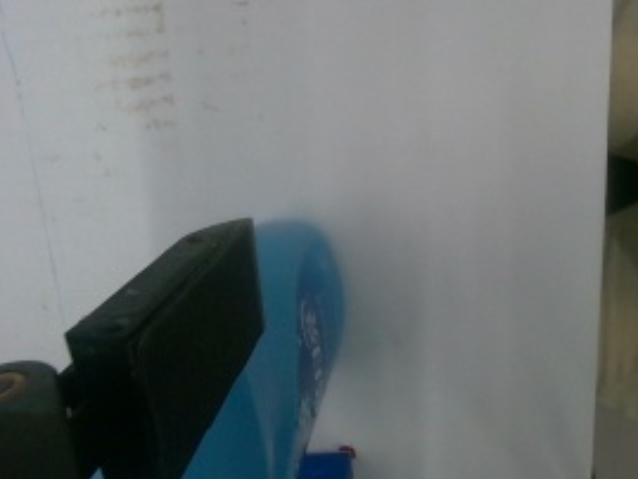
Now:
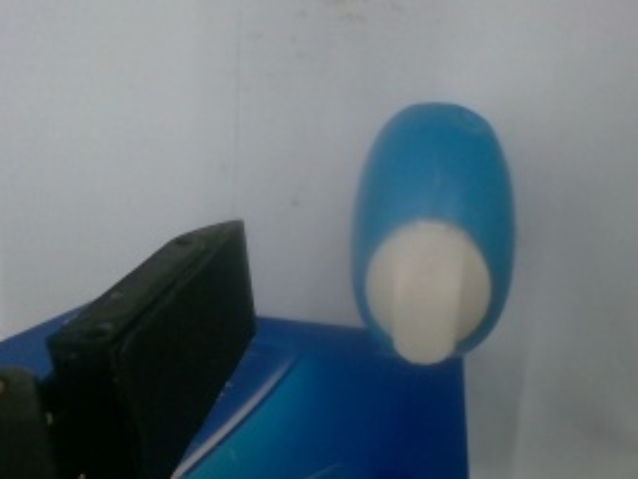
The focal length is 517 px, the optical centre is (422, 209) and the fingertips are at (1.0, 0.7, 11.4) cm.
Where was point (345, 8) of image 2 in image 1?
[149, 115]
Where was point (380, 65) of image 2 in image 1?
[202, 175]
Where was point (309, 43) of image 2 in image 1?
[116, 159]
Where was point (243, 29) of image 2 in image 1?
[35, 151]
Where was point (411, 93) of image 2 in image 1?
[241, 208]
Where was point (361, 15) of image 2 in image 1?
[169, 120]
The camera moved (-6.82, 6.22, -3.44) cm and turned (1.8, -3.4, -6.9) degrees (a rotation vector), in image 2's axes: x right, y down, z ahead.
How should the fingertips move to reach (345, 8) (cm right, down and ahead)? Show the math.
Match in image 1: (149, 115)
Lens distortion: small
With the camera's turn undone = (149, 115) rotated by (-1.8, 3.4, 6.9) degrees = (200, 105)
Shift in x = 200 − 345 = -145 px
Pixels from centre = 200 − 422 = -222 px
Depth = (focal length × move right − pixels from centre × move ahead) ÷ shift = (517 × (-6.82) − (-222) × (-3.44)) ÷ (-145) = (-3525.94 − 763.68) ÷ (-145) = -4289.62 ÷ (-145) = 29.6 cm
Right of the camera = (x − centre x) × depth ÷ focal length = (345 − 422) × 29.6 ÷ 517 = -4.4 cm
Down from the camera = (y − centre y) × depth ÷ focal length = (8 − 209) × 29.6 ÷ 517 = -11.5 cm
From the fingertips = (right, down, depth) − fingertips = (-4.4, -11.5, 29.6) − (1.0, 0.7, 11.4) = (-5.4, -12.2, 18.2) cm
Would closing now pinch that exact spot? no
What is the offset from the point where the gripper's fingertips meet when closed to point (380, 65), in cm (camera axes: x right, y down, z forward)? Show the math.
Match in image 1: (202, 175)
Lens distortion: small
With the camera's turn undone = (202, 175) rotated by (-1.8, 3.4, 6.9) degrees = (242, 168)
Shift in x = 242 − 380 = -138 px
Pixels from centre = 242 − 422 = -180 px
Depth = (focal length × move right − pixels from centre × move ahead) ÷ shift = (517 × (-6.82) − (-180) × (-3.44)) ÷ (-138) = (-3525.94 − 619.2) ÷ (-138) = -4145.14 ÷ (-138) = 30.0 cm
Right of the camera = (x − centre x) × depth ÷ focal length = (380 − 422) × 30.0 ÷ 517 = -2.4 cm
Down from the camera = (y − centre y) × depth ÷ focal length = (65 − 209) × 30.0 ÷ 517 = -8.4 cm
From the fingertips = (right, down, depth) − fingertips = (-2.4, -8.4, 30.0) − (1.0, 0.7, 11.4) = (-3.4, -9.1, 18.6) cm
Would closing now pinch that exact spot? no
